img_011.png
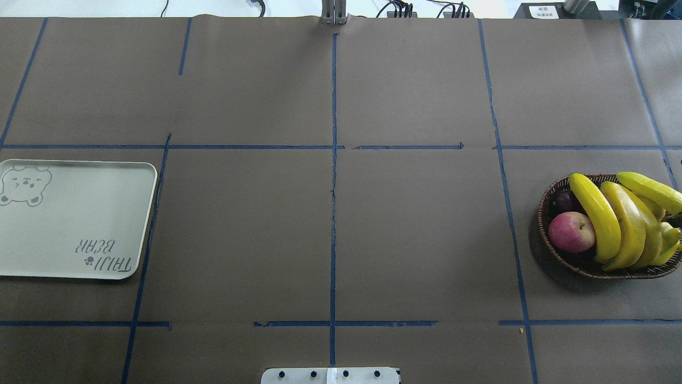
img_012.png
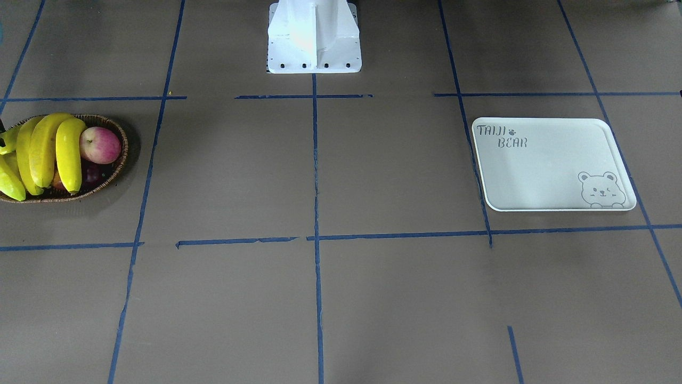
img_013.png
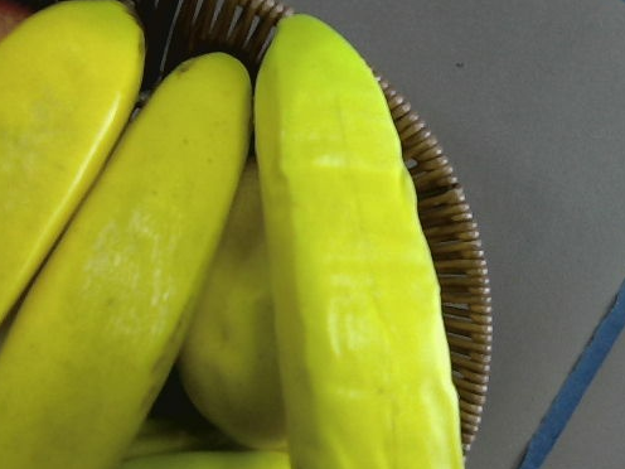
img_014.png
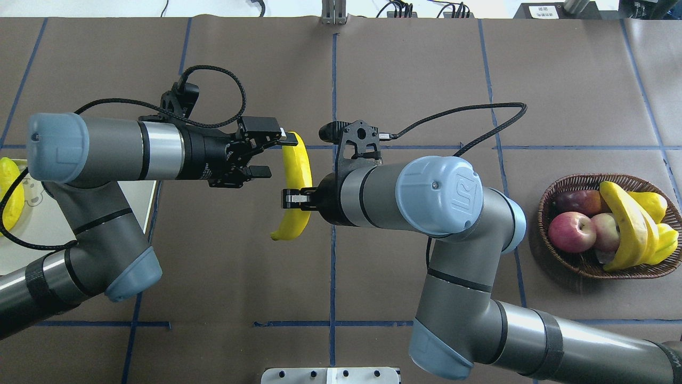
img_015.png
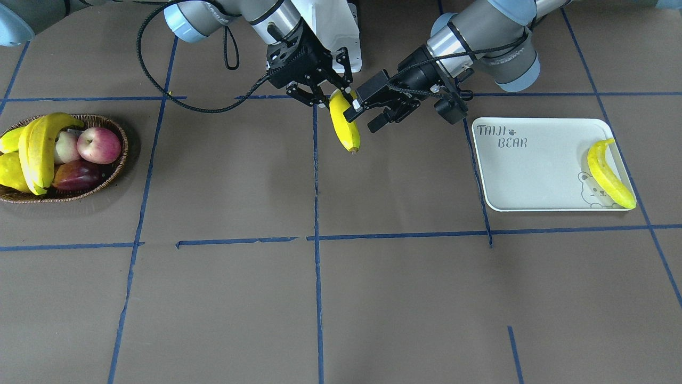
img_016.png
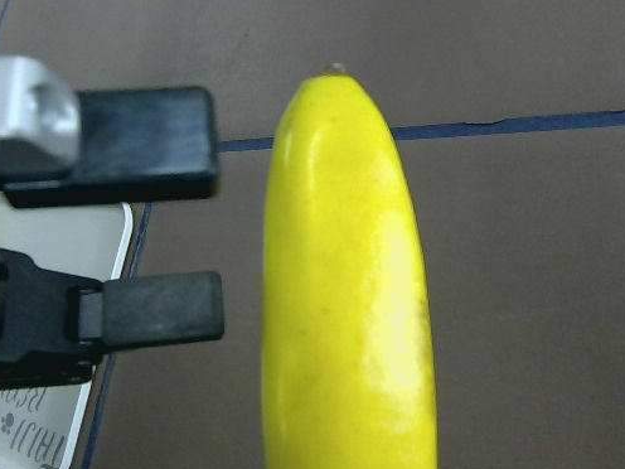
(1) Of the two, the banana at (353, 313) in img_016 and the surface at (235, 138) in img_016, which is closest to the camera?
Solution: banana at (353, 313) in img_016
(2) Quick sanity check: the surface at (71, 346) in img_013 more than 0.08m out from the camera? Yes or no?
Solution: yes
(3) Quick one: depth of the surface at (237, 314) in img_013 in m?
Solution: 0.154
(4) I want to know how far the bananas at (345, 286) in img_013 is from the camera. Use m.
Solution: 0.118
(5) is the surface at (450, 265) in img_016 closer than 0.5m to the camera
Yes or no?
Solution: yes
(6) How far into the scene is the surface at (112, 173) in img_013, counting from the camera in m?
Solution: 0.136
